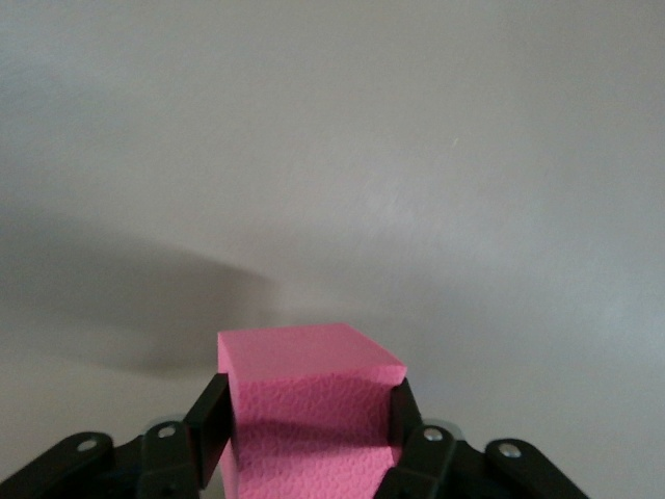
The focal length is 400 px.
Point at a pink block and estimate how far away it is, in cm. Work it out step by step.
Pixel: (310, 385)
Endpoints: (234, 411), (388, 411)
Apparent size = 388 − 234 = 154 px
Physical size ≈ 5.2 cm
Depth = focal length × physical size / apparent size = 400 × 5.2 / 154 = 13.5 cm
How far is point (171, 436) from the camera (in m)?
0.111
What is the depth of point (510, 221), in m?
0.282
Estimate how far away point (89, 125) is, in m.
0.201
